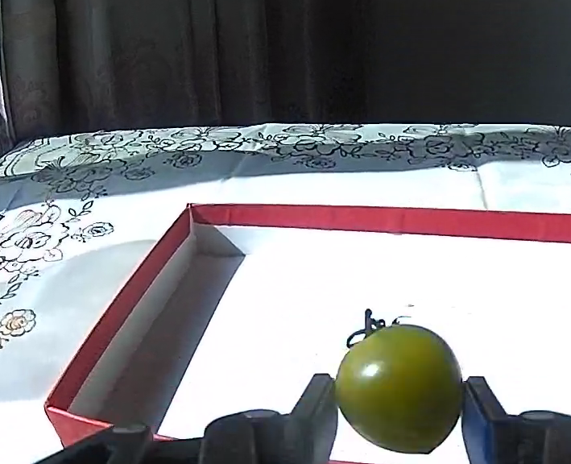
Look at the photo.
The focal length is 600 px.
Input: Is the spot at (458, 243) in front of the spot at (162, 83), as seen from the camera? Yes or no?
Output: yes
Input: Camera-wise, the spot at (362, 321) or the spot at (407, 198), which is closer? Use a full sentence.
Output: The nearer to the camera, of the spot at (362, 321) and the spot at (407, 198), is the spot at (362, 321).
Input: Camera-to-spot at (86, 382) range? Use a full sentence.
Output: The spot at (86, 382) appears at a camera distance of 256 mm.
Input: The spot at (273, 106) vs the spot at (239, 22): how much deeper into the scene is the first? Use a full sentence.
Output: Along the optical axis, the spot at (273, 106) is offset behind the spot at (239, 22) by 185 mm.
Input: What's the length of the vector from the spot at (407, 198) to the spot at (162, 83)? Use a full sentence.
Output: The segment joining the spot at (407, 198) and the spot at (162, 83) has a length of 489 mm.
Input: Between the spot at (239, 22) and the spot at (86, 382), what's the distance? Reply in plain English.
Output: Straight-line distance, the spot at (239, 22) to the spot at (86, 382): 766 mm.
